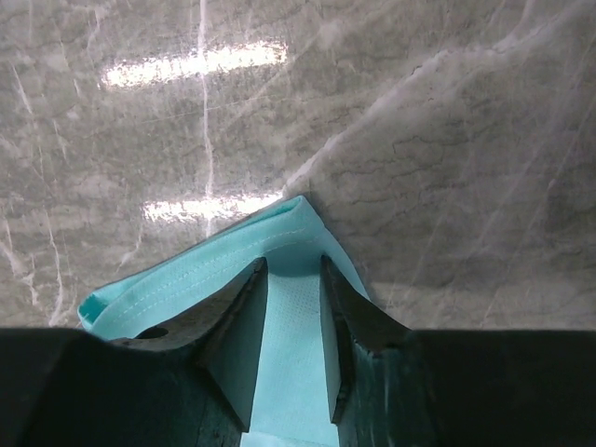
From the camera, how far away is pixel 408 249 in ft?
0.461

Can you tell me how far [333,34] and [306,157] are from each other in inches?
1.60

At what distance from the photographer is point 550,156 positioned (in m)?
0.118

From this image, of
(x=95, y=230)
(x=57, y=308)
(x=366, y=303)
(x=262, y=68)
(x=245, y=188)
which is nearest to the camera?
(x=366, y=303)

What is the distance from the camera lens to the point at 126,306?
0.174 meters

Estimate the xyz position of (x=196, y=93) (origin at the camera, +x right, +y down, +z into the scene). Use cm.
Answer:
(-3.8, -4.5, 12.8)

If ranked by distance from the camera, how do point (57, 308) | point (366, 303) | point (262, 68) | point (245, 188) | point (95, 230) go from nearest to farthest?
point (366, 303)
point (262, 68)
point (245, 188)
point (95, 230)
point (57, 308)

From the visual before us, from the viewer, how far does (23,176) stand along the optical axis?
157 mm

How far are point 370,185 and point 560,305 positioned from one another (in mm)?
88

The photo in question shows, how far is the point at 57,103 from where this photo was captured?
5.47 inches

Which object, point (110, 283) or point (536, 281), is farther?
point (110, 283)

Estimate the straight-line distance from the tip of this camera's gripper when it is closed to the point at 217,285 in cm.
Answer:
3.8

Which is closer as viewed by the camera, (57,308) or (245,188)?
(245,188)

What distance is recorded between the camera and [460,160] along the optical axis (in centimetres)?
12.3

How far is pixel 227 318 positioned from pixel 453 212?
0.089 meters

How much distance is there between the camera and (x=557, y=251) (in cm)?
13.1

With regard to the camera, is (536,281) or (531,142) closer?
(531,142)

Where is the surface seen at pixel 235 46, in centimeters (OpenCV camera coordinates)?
(-2.3, -5.8, 11.9)

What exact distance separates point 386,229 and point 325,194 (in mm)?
27

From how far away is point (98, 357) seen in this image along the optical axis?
0.037 meters

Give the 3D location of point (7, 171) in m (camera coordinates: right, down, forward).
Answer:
(-0.129, -0.022, 0.157)

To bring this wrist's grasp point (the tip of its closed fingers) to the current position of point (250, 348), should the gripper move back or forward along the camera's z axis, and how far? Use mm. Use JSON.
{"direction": "back", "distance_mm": 43}

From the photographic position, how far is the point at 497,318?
0.147 meters

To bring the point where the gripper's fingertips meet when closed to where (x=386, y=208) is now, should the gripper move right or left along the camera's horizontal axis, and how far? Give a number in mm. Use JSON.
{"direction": "right", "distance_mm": 35}

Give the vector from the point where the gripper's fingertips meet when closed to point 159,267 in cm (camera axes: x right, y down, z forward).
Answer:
(-6.1, 0.2, 1.6)

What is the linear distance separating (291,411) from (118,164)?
0.146 metres

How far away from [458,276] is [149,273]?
0.439ft
